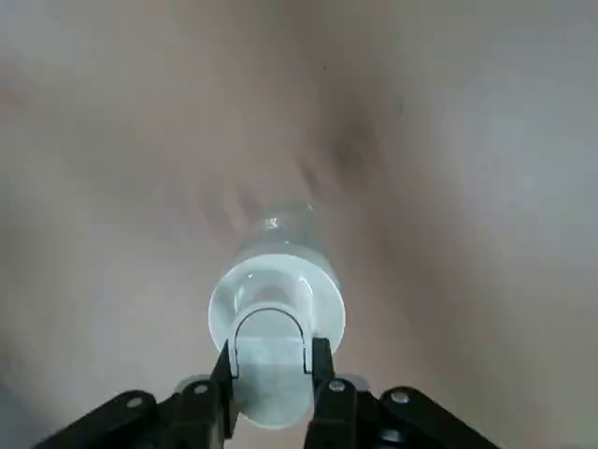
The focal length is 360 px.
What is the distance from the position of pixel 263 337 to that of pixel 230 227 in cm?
34.8

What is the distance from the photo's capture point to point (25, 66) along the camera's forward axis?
429mm

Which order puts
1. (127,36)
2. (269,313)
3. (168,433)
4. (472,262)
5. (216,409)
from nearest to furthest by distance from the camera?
(168,433)
(216,409)
(269,313)
(127,36)
(472,262)

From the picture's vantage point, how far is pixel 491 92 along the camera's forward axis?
0.425 metres

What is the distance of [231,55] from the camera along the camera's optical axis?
0.422 m

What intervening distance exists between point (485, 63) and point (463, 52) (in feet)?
0.093

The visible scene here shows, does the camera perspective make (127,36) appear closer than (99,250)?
Yes

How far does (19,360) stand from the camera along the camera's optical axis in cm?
50.7

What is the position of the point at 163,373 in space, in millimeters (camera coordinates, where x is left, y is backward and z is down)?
(192, -507, 208)

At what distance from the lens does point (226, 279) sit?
0.521ft

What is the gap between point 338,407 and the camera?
0.098m

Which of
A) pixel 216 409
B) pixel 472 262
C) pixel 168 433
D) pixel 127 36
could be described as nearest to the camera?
pixel 168 433

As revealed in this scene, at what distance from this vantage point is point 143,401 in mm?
104

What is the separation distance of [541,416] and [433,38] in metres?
0.531

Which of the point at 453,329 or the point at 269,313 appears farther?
the point at 453,329

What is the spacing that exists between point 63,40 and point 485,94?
502mm

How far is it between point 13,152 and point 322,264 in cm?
47.6

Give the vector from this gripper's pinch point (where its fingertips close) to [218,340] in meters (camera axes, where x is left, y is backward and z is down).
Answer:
(0.028, -0.006, -0.003)

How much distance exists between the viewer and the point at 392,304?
1.576ft

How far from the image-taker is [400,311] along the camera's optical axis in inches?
18.98

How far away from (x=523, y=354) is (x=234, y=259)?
0.494 meters

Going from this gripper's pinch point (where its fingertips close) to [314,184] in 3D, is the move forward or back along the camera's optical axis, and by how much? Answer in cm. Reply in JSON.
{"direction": "forward", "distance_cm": 29.5}

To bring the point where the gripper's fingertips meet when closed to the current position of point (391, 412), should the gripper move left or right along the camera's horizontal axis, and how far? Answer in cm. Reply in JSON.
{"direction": "right", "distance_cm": 3.3}

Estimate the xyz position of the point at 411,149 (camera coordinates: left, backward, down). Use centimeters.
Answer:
(-13.6, -44.0, -9.4)

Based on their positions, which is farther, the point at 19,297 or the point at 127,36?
the point at 19,297

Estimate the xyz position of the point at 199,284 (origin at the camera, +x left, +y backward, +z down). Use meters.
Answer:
(0.134, -0.480, 0.078)

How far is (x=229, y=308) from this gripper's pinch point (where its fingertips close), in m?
0.030
